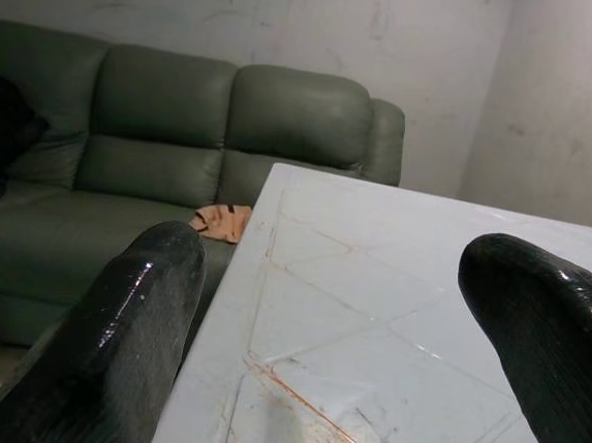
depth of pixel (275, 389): 0.253 m
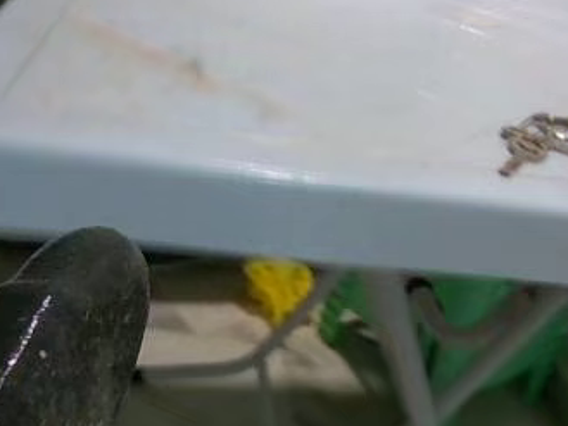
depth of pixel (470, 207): 0.327 m
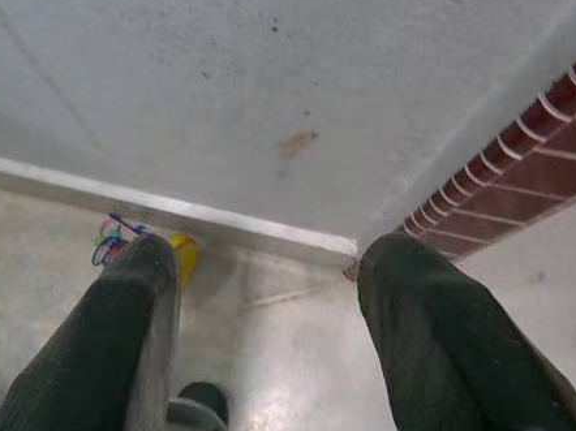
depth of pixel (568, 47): 0.225 m
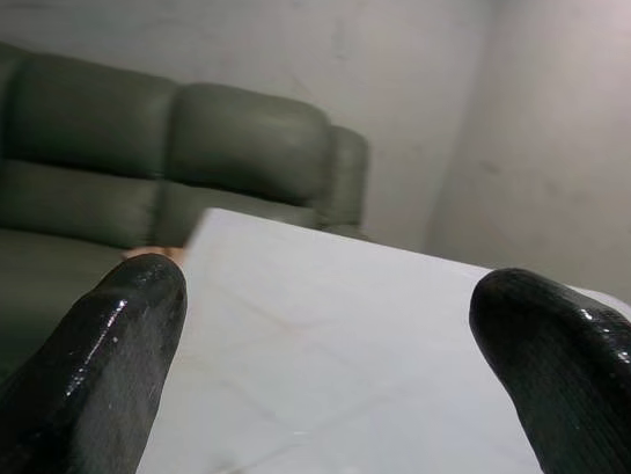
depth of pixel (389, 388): 0.400 m
